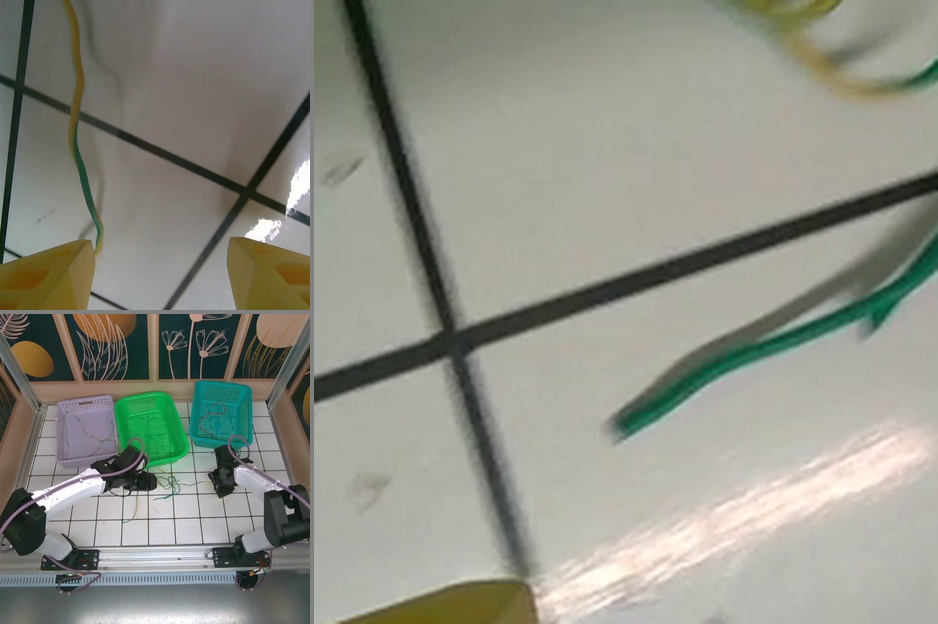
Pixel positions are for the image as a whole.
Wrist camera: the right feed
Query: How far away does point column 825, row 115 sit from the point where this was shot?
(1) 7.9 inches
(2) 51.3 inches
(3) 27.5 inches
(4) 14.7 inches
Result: 1
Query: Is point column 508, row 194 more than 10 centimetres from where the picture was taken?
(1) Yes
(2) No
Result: 1
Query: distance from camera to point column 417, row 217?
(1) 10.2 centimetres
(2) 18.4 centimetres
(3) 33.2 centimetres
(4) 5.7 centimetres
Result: 2
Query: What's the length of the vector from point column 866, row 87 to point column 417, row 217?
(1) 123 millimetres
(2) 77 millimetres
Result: 2
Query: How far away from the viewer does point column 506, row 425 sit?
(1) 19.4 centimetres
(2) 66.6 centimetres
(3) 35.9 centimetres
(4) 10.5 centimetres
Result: 1
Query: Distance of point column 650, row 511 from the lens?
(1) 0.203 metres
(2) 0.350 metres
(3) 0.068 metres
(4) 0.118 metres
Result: 1
